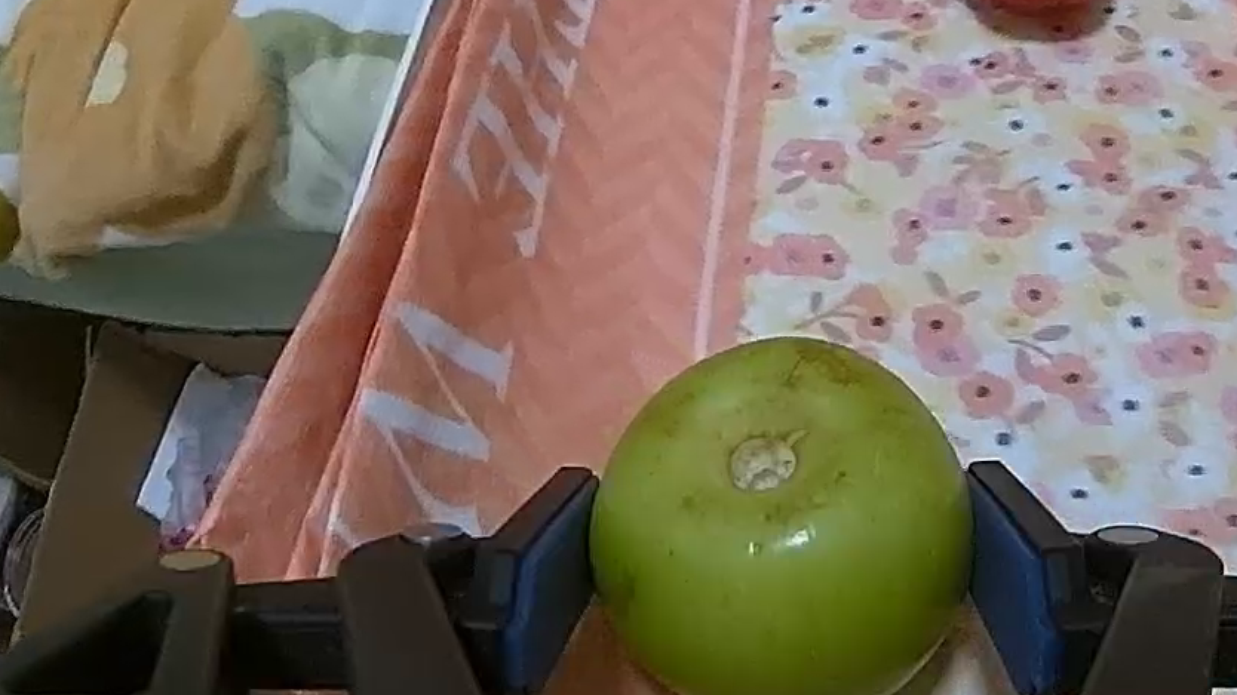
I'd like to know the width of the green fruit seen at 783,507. The green fruit seen at 783,507 is roughly 0.047 m across.
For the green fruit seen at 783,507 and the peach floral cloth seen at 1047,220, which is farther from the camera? Looking at the green fruit seen at 783,507 and the peach floral cloth seen at 1047,220, the one further back is the peach floral cloth.
